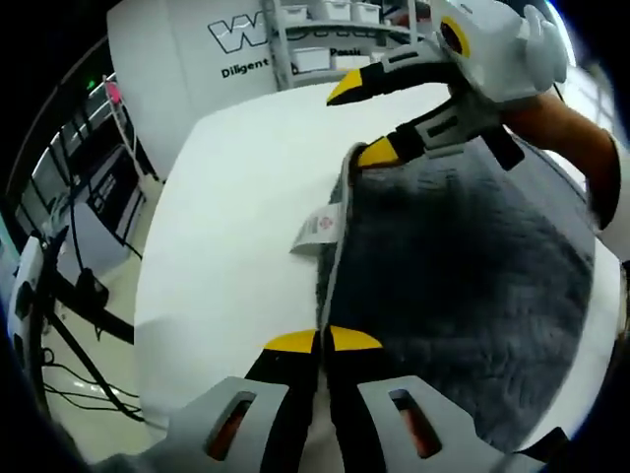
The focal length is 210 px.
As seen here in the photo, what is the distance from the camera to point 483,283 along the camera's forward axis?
129 mm

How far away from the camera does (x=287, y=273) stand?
16.3 cm

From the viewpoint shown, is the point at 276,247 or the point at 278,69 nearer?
the point at 276,247

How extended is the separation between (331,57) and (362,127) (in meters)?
2.107

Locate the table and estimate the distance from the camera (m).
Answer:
(236, 217), 0.215 m

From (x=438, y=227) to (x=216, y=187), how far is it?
0.912 feet

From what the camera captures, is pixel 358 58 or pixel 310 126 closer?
pixel 310 126

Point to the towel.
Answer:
(463, 296)

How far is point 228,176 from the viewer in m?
0.277

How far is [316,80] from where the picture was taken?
1.888 m

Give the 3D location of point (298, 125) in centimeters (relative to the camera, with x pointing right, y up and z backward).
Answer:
(-4.0, 21.8, -37.2)

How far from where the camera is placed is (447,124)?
5.24 inches

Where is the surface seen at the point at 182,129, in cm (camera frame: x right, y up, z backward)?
(-154.1, 120.0, -176.0)

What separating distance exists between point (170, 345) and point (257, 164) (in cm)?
25.8

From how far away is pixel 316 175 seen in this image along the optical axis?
24.6 cm

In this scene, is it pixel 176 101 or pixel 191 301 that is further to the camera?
pixel 176 101

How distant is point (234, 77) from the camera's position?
162.6 cm

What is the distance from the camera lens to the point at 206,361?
4.69 inches

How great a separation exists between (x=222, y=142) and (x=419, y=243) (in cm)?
42.3
